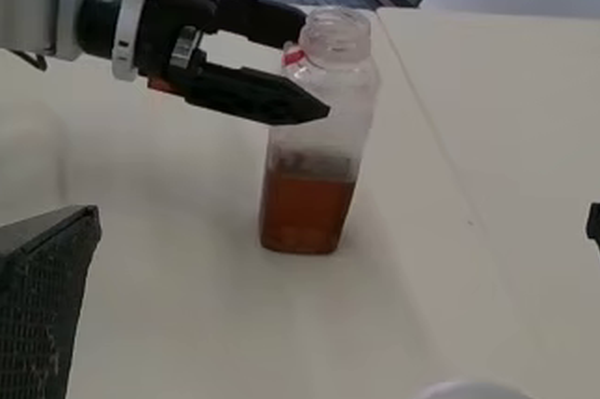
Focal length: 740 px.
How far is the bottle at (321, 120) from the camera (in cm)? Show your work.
Real size ≈ 14.4 cm
Endpoints: (299, 253), (341, 10)
Size in pixels = sqrt((341 - 299)^2 + (253 - 10)^2) = 247 px
Depth = focal length * real size / size in pixels = 740 * 14.4 / 247 = 43.1 cm
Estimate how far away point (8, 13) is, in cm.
37.0
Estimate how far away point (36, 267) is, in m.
0.080
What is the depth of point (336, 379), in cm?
37.8
